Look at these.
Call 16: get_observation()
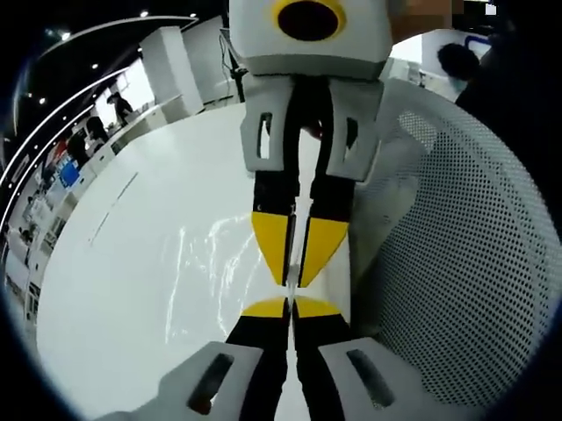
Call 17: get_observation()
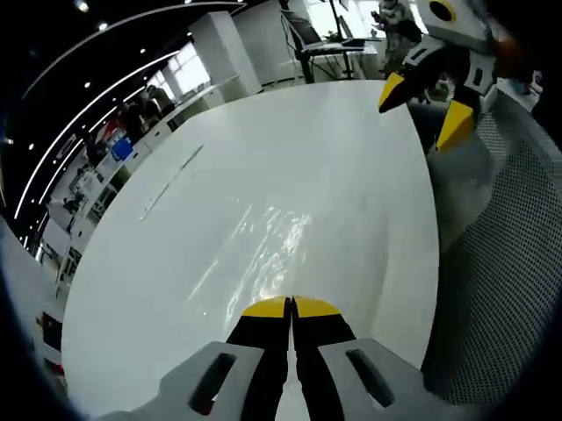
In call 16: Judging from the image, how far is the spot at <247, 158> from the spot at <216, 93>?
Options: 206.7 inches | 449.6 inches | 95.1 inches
206.7 inches
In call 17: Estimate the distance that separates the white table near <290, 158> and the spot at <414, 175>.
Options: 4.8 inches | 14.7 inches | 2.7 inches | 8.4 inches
8.4 inches
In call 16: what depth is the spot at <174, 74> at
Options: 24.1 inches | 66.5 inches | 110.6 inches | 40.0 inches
110.6 inches
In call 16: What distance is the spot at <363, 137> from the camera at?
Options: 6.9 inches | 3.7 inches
3.7 inches
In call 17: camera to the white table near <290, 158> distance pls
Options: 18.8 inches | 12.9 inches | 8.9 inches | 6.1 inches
12.9 inches
